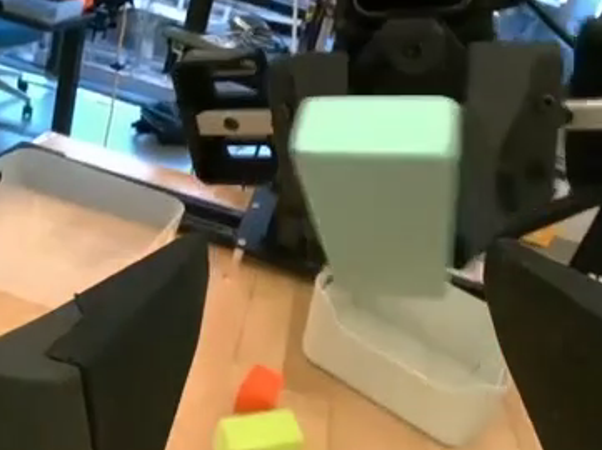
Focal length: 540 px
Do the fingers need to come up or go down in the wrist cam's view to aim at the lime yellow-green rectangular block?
down
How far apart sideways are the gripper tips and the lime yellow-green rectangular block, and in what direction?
left: 42 millimeters
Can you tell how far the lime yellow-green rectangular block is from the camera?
about 407 millimeters
